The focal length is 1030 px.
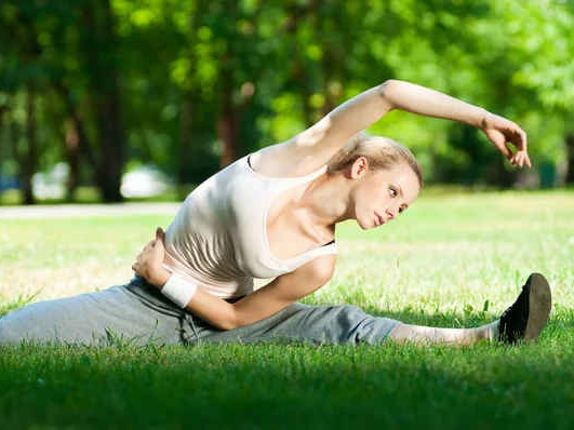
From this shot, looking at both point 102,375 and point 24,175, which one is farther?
point 24,175

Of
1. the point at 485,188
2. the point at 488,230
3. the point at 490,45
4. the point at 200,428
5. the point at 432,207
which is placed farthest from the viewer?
the point at 485,188

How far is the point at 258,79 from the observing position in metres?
29.9

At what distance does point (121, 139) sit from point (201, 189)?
25.3 metres

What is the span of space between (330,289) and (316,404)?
14.3 feet

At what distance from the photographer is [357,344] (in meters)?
5.10

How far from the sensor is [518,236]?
1244 centimetres

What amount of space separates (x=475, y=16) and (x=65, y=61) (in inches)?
504

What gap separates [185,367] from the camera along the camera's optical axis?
13.8 feet

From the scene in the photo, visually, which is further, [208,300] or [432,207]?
[432,207]

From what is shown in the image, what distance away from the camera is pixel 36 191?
247 ft

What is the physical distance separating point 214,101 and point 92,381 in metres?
37.0

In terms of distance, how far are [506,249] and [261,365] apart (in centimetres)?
671

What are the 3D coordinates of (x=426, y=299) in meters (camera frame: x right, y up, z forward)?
(0.95, -0.58, 7.00)

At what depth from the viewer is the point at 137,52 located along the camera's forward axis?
108ft

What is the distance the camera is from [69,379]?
12.9 ft

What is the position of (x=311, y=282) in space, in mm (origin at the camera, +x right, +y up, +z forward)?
(120, -325, 4976)

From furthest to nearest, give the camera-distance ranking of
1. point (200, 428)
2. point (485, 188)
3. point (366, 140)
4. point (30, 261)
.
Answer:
point (485, 188), point (30, 261), point (366, 140), point (200, 428)

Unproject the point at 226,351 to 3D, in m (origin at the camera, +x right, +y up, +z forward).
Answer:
(-0.28, -0.64, 4.81)

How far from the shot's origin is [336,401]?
3.41 metres

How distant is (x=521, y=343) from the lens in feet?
15.8

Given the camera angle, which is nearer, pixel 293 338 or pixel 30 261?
pixel 293 338

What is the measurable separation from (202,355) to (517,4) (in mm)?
36103
